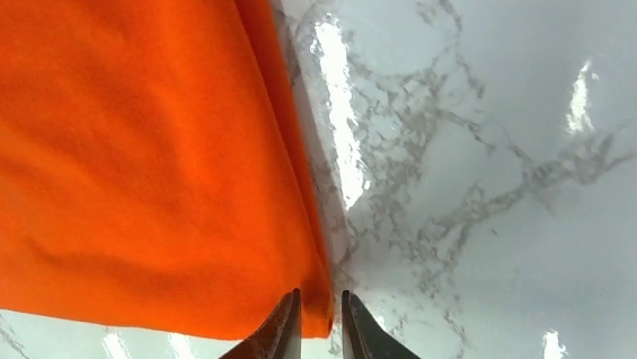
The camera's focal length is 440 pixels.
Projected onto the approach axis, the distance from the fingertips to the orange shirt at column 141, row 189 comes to 4.2 cm.
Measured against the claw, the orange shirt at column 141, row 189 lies left.
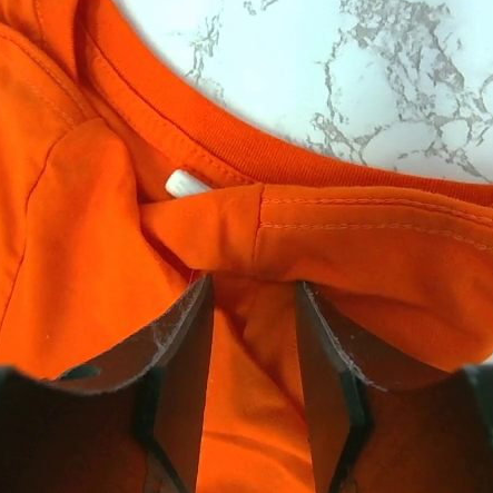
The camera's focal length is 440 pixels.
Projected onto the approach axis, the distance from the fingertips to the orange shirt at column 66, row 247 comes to 2.8 cm.
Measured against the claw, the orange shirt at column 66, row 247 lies left.
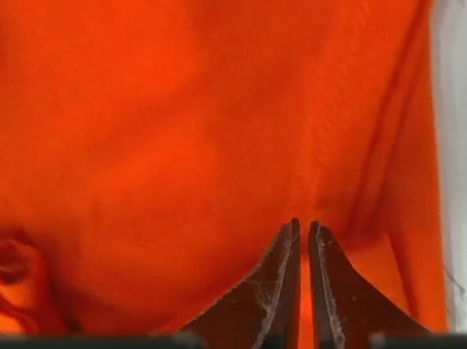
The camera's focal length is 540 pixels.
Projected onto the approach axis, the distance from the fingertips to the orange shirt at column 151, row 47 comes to 5.0 cm.
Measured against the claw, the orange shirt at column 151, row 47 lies left.
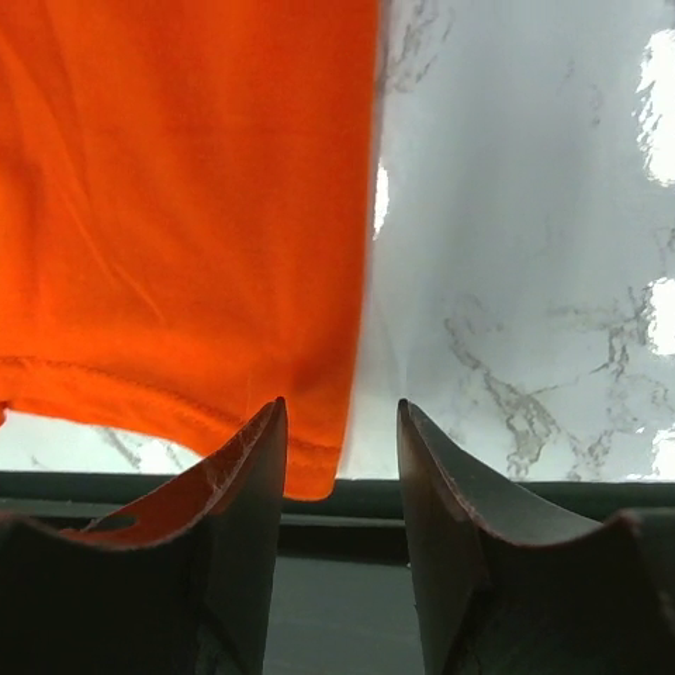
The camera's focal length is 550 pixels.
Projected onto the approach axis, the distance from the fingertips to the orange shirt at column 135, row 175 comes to 4.6 cm.
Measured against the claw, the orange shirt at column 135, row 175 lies left.
